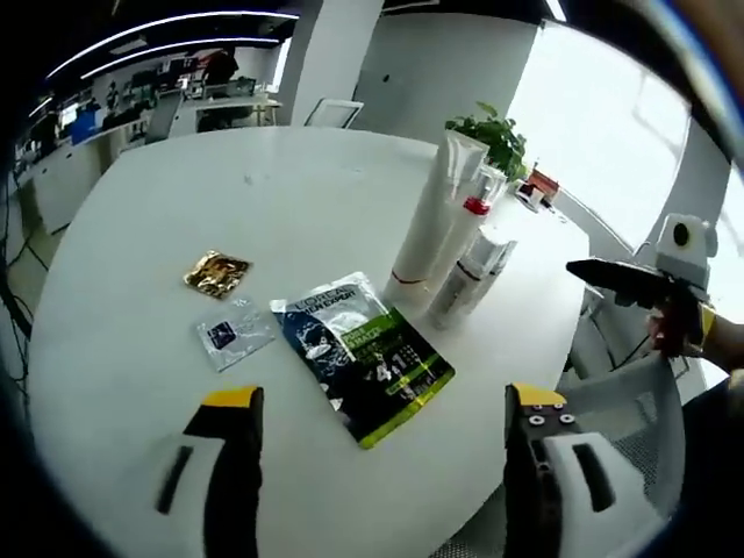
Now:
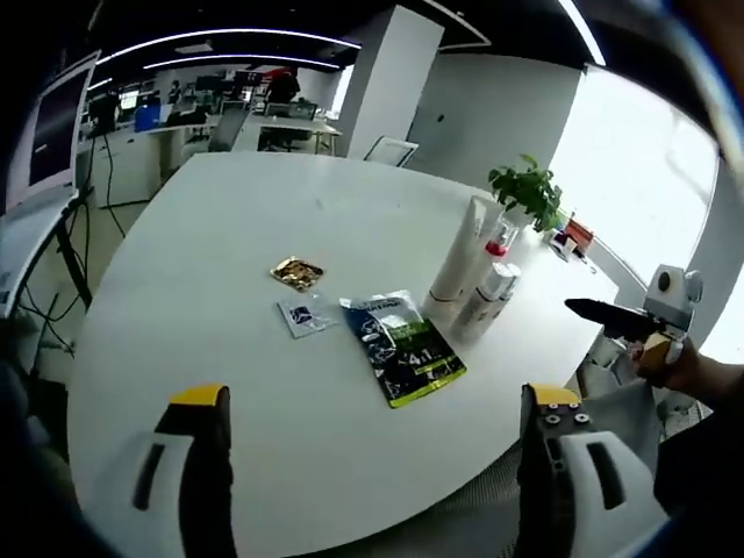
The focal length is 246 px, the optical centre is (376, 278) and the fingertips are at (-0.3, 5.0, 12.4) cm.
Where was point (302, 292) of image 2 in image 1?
[223, 300]
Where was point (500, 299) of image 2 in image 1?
[491, 274]
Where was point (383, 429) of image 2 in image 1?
[356, 480]
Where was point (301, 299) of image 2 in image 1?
[223, 311]
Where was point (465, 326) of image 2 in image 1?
[446, 313]
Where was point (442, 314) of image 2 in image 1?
[411, 299]
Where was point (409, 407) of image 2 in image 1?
[384, 442]
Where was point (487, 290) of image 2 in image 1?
[474, 264]
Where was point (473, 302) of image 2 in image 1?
[455, 282]
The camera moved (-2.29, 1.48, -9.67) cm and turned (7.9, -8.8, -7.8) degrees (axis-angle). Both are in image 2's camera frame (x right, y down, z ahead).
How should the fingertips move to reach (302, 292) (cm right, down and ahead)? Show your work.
In image 1: (223, 300)
Lens distortion: too large to triangulate
Depth ~ 33.2 cm
Right of the camera ~ -10.3 cm
Down from the camera ~ 2.0 cm
From the fingertips = (right, down, depth) - fingertips = (-10.3, 2.0, 33.2) - (-0.3, 5.0, 12.4) = (-10.0, -3.0, 20.8) cm
Would closing now pinch that exact spot? no
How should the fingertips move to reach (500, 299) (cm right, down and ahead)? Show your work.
In image 1: (491, 274)
Lens distortion: too large to triangulate
Depth ~ 30.3 cm
Right of the camera ~ 16.8 cm
Down from the camera ~ 2.9 cm
From the fingertips = (right, down, depth) - fingertips = (16.8, 2.9, 30.3) - (-0.3, 5.0, 12.4) = (17.1, -2.1, 17.9) cm
Would closing now pinch that exact spot? no
